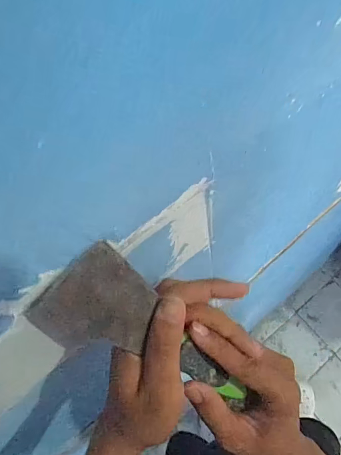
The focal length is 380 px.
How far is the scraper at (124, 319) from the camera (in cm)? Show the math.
Edge pixels: (83, 251), (242, 408)
True span ~ 14.4 cm
Span in pixels = sqrt((242 - 83)**2 + (408 - 251)**2) = 223 px
Depth = focal length * true span / span in pixels = 380 * 14.4 / 223 = 24.5 cm
